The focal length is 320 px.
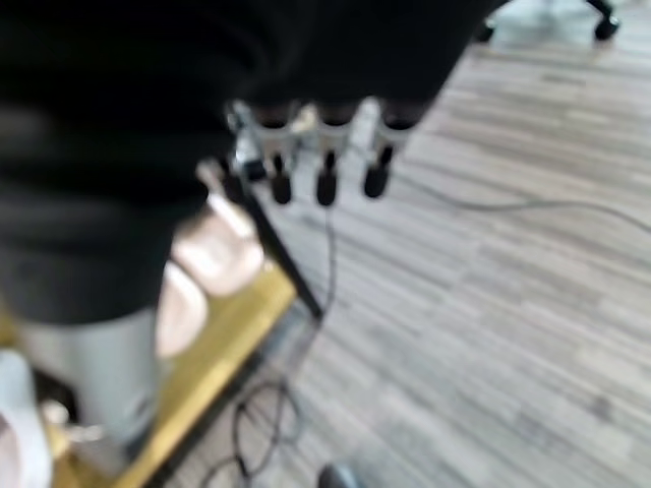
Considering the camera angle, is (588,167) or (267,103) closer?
(267,103)

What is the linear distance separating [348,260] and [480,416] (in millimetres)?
387

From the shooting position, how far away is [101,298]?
6.3 cm

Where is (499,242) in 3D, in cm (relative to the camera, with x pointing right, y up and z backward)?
(39.7, 3.5, -67.7)

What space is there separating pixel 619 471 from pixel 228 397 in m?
0.65

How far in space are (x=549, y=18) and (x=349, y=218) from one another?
0.95 meters

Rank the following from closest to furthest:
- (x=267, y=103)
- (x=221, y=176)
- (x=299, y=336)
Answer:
(x=267, y=103) < (x=221, y=176) < (x=299, y=336)

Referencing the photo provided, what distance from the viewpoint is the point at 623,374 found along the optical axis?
19.99 inches

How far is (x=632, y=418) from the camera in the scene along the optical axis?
47.6 cm

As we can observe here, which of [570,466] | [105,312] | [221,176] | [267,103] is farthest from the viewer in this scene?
[570,466]

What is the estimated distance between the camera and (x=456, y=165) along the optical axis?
81.1cm

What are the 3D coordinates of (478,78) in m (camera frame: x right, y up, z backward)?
(0.496, 0.534, -0.952)

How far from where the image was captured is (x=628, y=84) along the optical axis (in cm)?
79.7

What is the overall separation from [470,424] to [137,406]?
58.6 cm

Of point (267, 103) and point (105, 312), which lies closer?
point (105, 312)

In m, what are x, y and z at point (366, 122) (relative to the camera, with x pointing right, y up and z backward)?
(0.169, 0.414, -0.972)

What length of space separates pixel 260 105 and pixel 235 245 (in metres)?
0.33

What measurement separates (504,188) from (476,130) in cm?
20.9

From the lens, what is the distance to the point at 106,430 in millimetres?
84

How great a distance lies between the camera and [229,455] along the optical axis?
59.7cm

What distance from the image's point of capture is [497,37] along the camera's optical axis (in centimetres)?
102.5

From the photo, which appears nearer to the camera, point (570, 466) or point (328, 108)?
point (328, 108)

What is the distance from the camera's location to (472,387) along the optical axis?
553mm
